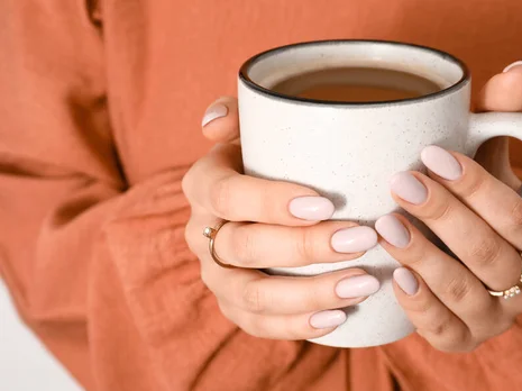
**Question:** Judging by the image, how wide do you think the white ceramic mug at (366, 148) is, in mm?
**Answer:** Roughly 102 mm.

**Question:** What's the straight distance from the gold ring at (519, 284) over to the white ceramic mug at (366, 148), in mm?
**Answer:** I get 106 mm.

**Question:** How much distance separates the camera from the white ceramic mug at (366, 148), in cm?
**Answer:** The camera is 29.5 cm from the white ceramic mug at (366, 148).

